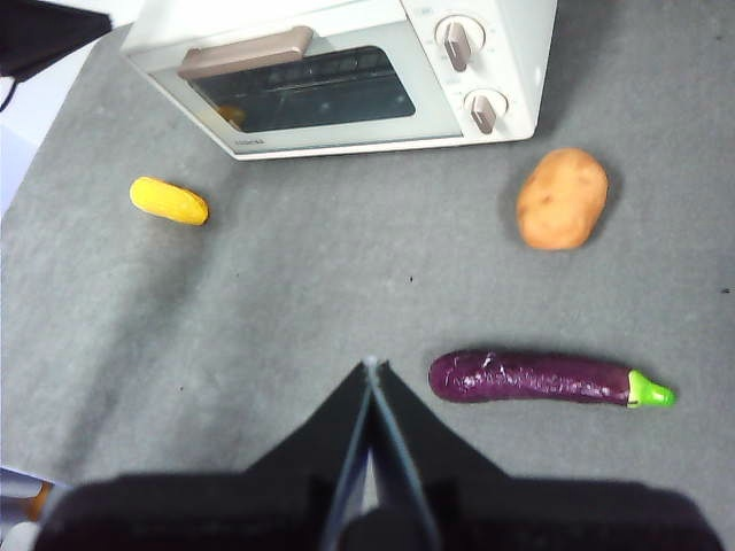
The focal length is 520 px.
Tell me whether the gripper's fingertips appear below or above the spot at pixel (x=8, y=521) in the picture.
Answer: In the picture, the gripper's fingertips are above the spot at pixel (x=8, y=521).
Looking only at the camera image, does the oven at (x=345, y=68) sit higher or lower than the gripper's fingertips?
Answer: In the camera image, the oven at (x=345, y=68) appears higher than the gripper's fingertips.
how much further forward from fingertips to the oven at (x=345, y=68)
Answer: Ignoring sideways offset, the oven at (x=345, y=68) is ahead of the fingertips along the gripper's axis by 36.3 cm.
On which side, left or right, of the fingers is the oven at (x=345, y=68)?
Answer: Relative to my fingers, the oven at (x=345, y=68) is on my left.
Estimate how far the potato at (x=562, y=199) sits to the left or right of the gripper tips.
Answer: The horizontal offset in the image from the tool tip to the potato at (x=562, y=199) is 14.6 cm to the right.
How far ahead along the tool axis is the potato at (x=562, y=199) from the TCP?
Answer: Only counting the approach direction, the potato at (x=562, y=199) is forward of the fingertip plane by 28.4 cm.
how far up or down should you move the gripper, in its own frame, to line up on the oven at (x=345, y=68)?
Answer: The vertical component of the oven at (x=345, y=68)'s offset from the gripper axis, in the wrist image, is 7.6 cm up.
